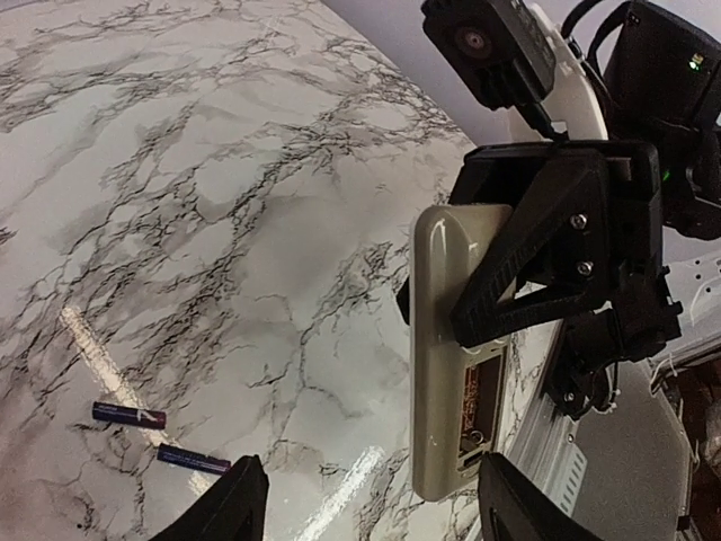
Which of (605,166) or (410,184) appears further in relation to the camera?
(410,184)

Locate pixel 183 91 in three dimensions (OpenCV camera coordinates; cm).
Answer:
(-17.3, -17.6, 30.0)

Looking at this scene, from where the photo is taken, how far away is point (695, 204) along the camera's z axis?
16.6cm

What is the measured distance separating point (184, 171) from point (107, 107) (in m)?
0.102

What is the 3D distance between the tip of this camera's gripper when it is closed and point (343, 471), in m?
0.156

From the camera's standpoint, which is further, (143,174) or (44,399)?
(143,174)

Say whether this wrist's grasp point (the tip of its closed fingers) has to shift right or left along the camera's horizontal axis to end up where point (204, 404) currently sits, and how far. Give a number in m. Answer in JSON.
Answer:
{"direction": "left", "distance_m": 0.098}

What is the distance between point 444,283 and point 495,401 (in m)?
0.064

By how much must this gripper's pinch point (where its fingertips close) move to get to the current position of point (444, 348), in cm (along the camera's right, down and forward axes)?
(2.6, -2.8, 3.7)

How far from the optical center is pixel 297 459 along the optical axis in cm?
21.8

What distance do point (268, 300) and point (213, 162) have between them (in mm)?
127

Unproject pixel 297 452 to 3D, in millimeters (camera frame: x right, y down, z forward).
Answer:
(-44, 110, 221)

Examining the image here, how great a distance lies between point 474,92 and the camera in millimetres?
139

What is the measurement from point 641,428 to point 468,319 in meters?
0.575

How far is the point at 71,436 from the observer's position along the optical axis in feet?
0.504

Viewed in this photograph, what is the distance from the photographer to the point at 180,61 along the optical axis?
0.316 m

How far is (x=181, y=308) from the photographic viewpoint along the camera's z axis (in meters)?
0.224

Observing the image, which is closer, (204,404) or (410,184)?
(204,404)

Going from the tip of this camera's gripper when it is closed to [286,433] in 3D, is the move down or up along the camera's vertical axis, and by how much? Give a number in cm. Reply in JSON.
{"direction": "down", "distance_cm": 4.4}

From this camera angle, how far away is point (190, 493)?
17.6cm

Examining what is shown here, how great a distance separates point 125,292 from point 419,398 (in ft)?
0.620

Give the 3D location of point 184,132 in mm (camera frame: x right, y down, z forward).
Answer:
(-156, -124, 282)

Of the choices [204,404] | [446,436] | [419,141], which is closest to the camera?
[446,436]

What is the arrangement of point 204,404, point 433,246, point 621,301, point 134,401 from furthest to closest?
point 621,301, point 204,404, point 134,401, point 433,246

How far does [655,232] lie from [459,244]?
0.089 metres

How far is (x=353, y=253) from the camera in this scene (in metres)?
0.318

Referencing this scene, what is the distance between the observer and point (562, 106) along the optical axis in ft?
0.448
